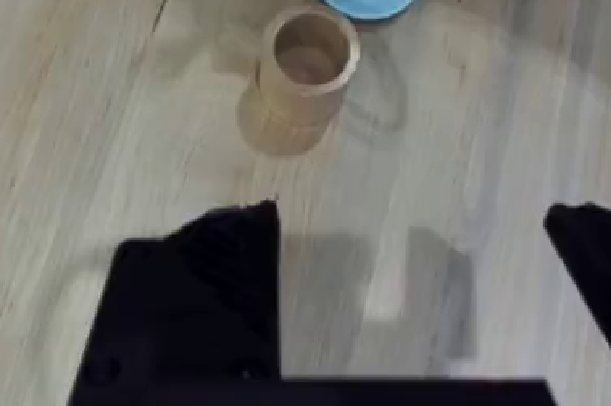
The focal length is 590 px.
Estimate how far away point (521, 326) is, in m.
0.37
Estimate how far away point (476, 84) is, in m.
0.40
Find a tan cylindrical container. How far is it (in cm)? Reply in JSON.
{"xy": [311, 49], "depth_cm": 37.6}
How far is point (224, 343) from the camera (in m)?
0.14
